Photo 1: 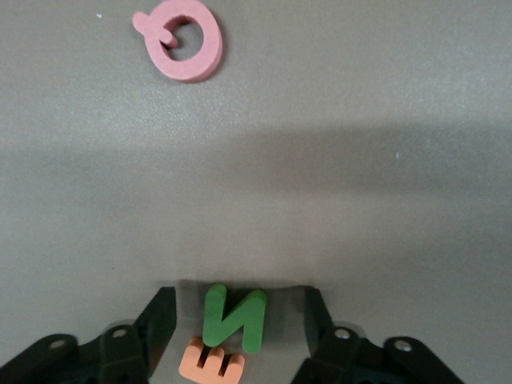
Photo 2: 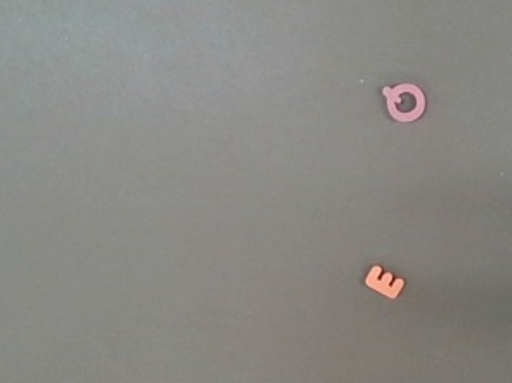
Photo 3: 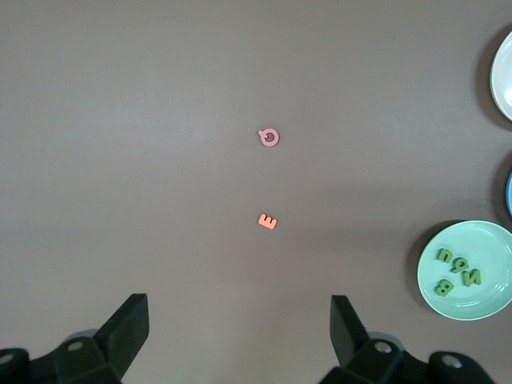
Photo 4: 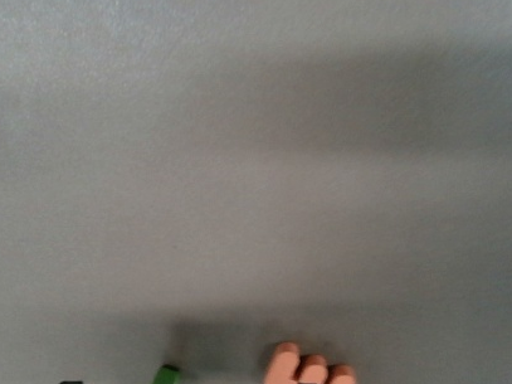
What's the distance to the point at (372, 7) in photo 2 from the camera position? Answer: 57.1 centimeters.
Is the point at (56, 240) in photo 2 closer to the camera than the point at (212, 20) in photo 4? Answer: No.
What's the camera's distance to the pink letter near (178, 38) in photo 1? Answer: 13.6 centimeters.
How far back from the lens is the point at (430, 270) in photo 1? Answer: 14.7 centimeters.
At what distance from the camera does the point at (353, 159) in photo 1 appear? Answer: 14.0 centimeters.
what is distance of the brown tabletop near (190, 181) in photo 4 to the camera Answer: 17.3 centimeters.
